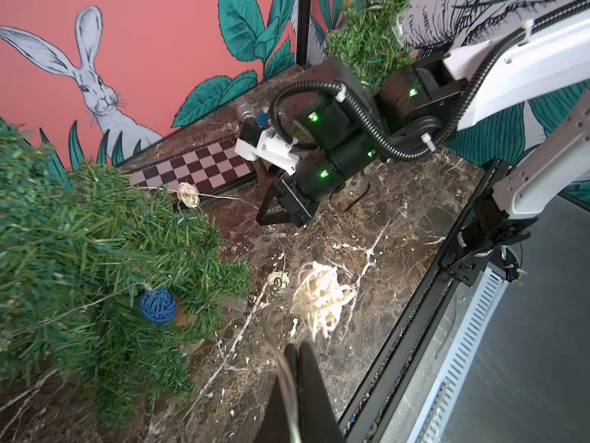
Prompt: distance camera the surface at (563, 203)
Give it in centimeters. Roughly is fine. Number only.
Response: 62

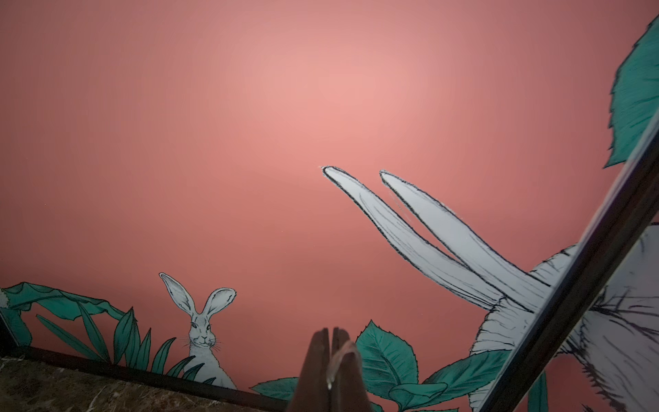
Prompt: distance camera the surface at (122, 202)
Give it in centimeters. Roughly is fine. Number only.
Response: 44

